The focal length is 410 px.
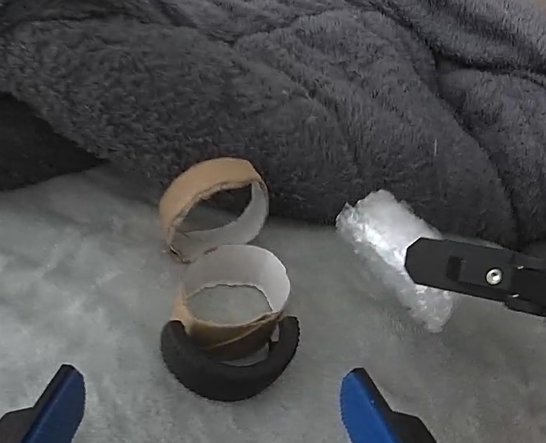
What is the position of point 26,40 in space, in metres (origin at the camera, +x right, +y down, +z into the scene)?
(-0.093, -0.075, 0.131)

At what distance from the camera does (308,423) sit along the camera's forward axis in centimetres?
13.5

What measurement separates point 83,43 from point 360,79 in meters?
0.179

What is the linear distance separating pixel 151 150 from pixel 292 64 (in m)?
0.119

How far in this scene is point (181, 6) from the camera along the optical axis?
0.224 m

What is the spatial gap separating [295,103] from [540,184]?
0.208 m

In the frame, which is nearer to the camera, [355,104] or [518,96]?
[355,104]

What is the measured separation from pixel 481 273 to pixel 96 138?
16.5 cm

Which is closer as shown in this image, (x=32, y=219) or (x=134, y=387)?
(x=134, y=387)

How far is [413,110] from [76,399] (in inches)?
9.85

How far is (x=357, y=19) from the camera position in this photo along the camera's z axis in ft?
1.000

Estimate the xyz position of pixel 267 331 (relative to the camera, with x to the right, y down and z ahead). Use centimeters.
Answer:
(-0.1, 4.0, 14.7)

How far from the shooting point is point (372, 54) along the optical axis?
27.3cm

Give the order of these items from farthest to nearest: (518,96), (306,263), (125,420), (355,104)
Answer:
(518,96), (355,104), (306,263), (125,420)

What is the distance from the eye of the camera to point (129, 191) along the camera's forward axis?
22.1 cm

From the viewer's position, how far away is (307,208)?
0.759 ft

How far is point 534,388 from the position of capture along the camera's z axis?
0.607ft

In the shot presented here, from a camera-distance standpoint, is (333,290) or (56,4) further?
(333,290)

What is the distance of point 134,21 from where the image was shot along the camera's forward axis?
0.167 meters

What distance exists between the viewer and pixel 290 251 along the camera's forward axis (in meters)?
0.220

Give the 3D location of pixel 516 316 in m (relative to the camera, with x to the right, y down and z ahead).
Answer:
(0.164, 0.057, 0.235)

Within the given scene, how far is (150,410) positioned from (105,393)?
0.016 metres

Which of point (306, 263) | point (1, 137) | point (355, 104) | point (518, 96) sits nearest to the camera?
point (1, 137)
